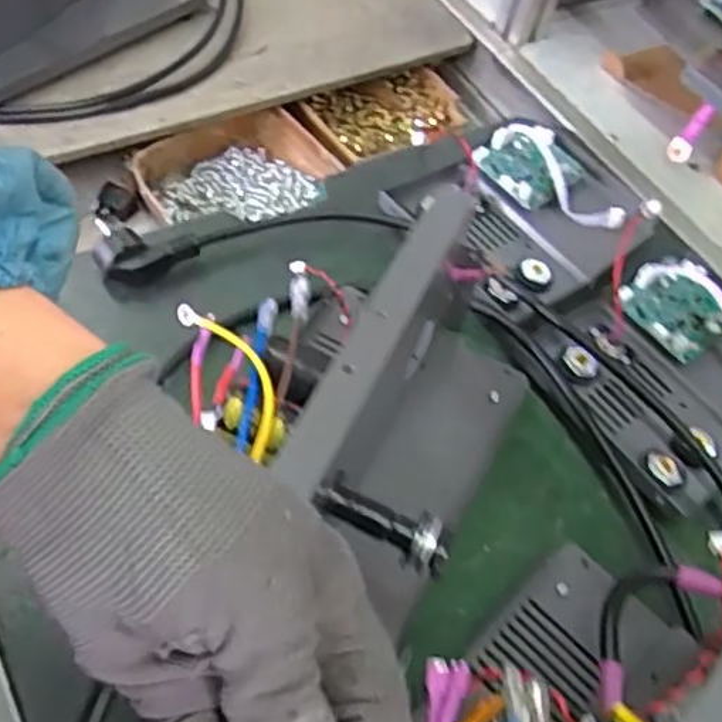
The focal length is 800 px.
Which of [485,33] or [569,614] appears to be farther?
[485,33]

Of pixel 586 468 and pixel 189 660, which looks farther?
pixel 586 468

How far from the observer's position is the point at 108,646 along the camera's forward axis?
0.213 m

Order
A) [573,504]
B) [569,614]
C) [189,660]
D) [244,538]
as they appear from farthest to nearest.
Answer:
1. [573,504]
2. [569,614]
3. [189,660]
4. [244,538]

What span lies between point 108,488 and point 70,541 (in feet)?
0.056

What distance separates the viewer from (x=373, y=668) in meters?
0.226

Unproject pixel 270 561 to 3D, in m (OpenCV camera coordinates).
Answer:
(-0.023, 0.050, 0.200)

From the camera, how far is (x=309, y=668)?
206 millimetres

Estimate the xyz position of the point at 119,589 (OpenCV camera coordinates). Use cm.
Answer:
(-6.0, 5.7, 19.8)

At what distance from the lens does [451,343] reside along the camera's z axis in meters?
0.571

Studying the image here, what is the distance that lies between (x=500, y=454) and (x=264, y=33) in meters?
0.492

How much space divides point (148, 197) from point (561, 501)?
0.441 metres

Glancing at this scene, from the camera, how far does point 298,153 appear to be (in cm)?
79.4

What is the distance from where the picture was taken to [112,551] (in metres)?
0.197

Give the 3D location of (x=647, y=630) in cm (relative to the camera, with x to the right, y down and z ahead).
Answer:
(16.5, 15.5, 46.5)

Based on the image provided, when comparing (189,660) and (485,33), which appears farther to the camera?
(485,33)

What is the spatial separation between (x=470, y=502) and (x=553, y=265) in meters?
0.212

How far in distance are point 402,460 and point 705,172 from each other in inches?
18.09

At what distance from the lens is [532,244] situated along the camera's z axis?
2.086 feet

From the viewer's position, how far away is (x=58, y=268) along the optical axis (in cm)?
27.1

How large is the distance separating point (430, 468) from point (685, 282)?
0.782 feet

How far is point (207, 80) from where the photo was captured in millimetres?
737

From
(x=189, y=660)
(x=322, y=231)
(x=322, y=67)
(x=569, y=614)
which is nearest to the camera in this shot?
(x=189, y=660)
